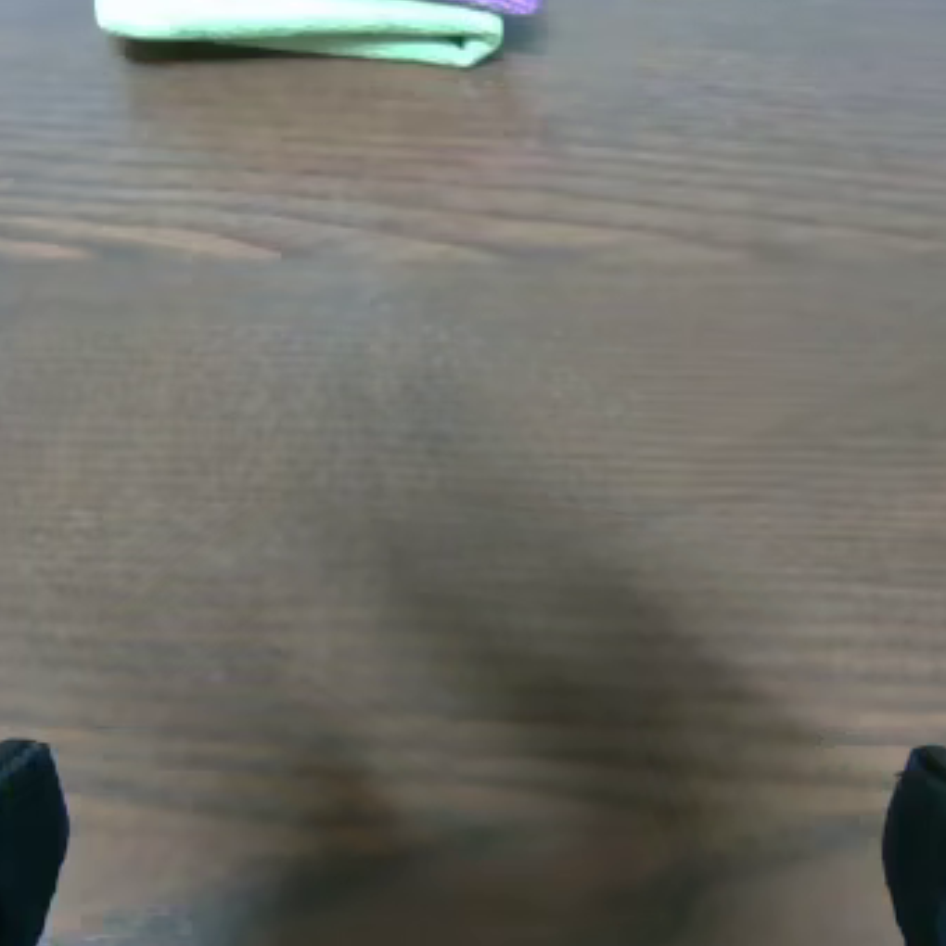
> How far off is the light green cloth at <171, 15> from the hand's fingertips, in metres? Roughly is fine.
0.34 meters
